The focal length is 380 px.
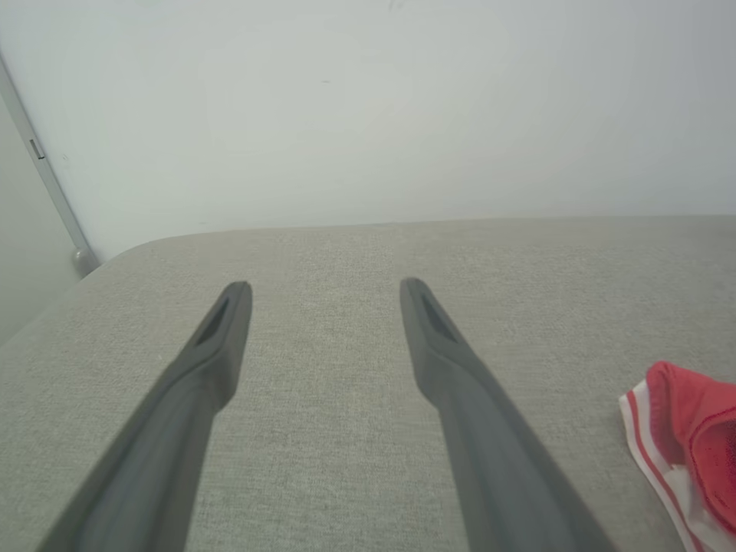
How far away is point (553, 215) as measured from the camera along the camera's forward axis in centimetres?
64.8

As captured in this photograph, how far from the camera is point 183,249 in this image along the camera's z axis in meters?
0.463

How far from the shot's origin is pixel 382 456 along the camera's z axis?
0.212 metres

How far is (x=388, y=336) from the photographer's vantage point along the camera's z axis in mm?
289

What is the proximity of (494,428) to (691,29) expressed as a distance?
71.0 centimetres

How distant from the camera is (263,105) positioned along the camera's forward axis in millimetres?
591

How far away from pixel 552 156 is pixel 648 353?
432mm

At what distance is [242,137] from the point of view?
2.036 feet

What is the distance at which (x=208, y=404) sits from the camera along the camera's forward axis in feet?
0.246

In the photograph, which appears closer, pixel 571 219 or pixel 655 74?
pixel 571 219

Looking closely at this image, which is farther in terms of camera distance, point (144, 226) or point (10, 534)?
point (144, 226)

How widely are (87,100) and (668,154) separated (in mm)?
968

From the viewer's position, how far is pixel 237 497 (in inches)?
7.72

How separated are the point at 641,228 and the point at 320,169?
460mm

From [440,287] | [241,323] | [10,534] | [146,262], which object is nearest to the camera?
[241,323]

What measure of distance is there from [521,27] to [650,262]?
1.222ft

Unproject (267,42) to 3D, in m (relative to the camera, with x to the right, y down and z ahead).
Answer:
(-0.150, -0.354, 0.541)

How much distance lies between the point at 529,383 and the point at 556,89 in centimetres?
49.2

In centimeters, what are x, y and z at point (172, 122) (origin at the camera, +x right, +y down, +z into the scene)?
(-33.8, -26.7, 61.5)

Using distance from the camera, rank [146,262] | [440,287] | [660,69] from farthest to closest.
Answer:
[660,69] → [146,262] → [440,287]

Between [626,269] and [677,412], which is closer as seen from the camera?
[677,412]

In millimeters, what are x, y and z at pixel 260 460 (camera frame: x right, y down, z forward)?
(-61, 105, 212)

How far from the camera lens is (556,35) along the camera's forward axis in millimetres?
515
